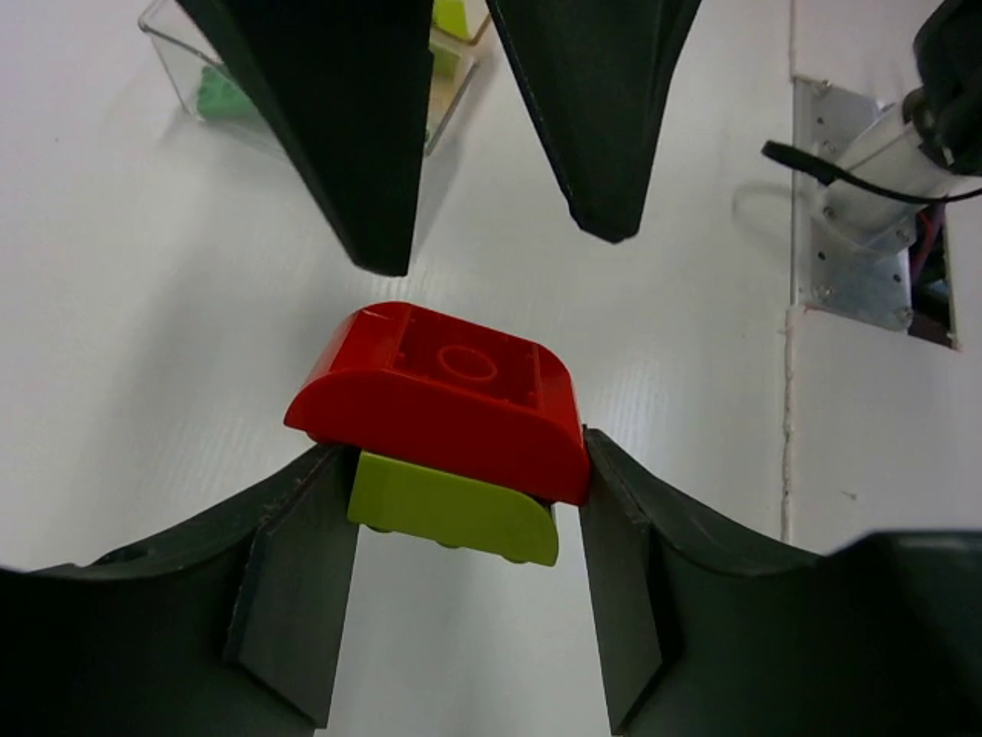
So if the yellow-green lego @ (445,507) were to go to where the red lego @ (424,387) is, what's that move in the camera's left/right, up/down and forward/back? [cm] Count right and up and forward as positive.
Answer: [-0.3, 2.6, -1.3]
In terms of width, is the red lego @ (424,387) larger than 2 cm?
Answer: Yes
